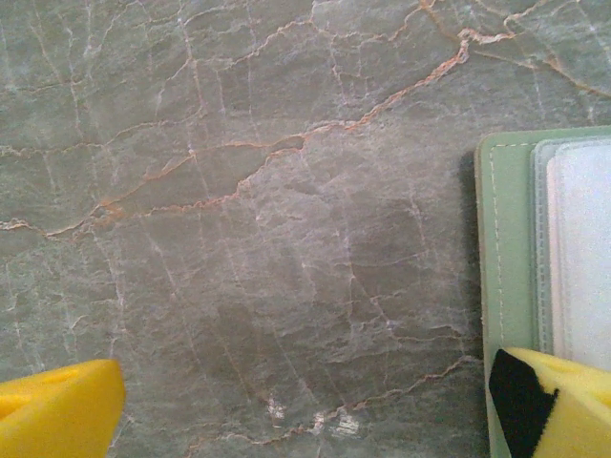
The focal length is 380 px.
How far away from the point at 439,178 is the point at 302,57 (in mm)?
56

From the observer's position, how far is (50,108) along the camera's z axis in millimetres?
134

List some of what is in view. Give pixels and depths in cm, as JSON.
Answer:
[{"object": "table", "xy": [238, 191], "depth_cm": 11.9}]

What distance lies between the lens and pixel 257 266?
117mm

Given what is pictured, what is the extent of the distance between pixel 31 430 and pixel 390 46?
0.125 m

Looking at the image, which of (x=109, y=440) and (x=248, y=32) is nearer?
(x=109, y=440)

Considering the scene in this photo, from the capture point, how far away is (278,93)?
117 mm

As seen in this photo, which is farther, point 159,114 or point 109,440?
point 159,114

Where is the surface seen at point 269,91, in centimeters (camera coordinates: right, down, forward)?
(-1.0, -4.3, 11.7)

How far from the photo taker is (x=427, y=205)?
0.107 meters

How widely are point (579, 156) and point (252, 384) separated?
112 millimetres

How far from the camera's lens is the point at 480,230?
0.105 metres

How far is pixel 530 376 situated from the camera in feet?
0.254

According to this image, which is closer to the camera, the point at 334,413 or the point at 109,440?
the point at 109,440

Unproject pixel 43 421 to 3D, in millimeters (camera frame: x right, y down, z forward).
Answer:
(-47, 35, 68)

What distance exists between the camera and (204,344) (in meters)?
0.120

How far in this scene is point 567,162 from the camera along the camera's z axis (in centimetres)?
9.8

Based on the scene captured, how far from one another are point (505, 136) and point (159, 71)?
110 mm
